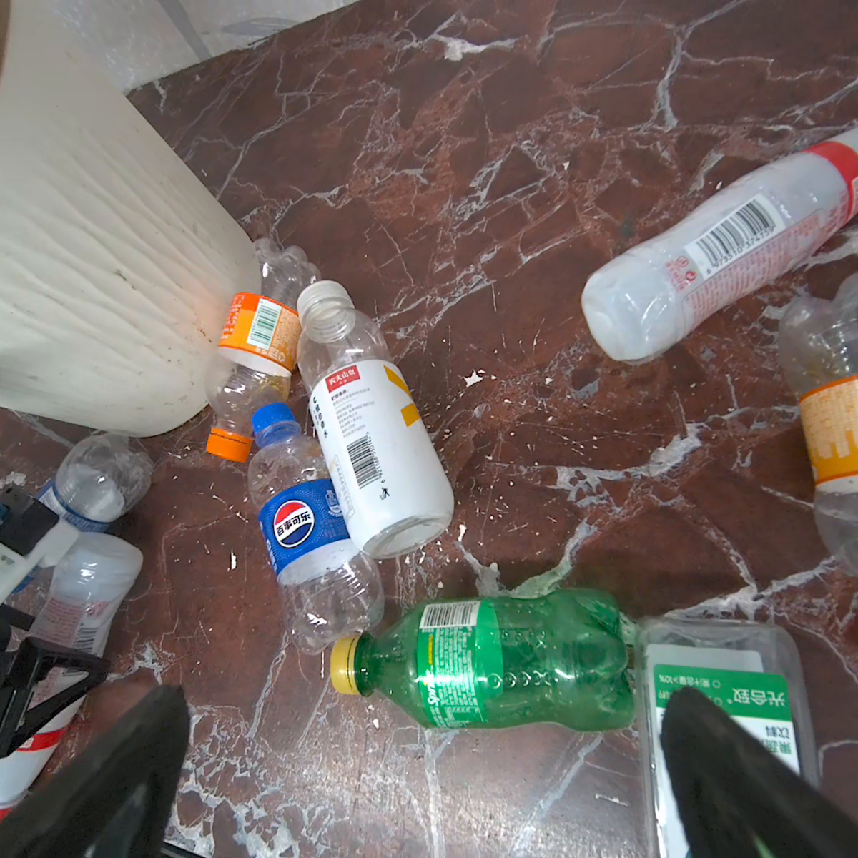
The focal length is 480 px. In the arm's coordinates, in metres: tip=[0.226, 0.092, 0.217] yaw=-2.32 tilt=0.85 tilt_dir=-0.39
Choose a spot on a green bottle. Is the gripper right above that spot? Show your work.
Green bottle: at (499, 653)
Going straight down, the gripper lands at: (540, 645)
Error right in the picture ≈ -0.019 m
Error up in the picture ≈ -0.004 m
Picture right, in the arm's axes = (cos(yaw), sin(yaw)) = (cos(-2.32), sin(-2.32)) = (-0.681, -0.732)
Picture up, in the arm's axes = (-sin(yaw), cos(yaw)) = (0.732, -0.681)
Move = error right × picture right + error up × picture up = -0.019 × (-0.681, -0.732) + (-0.004) × (0.732, -0.681) = (0.010, 0.017) m
Goal = tip + move = (0.226, 0.092) + (0.010, 0.017) = (0.236, 0.109) m
Length of the move = √(0.010² + 0.017²) = 0.01972 m
Lined up (within 0.02 m)? 0.01972 < 0.02, so yes
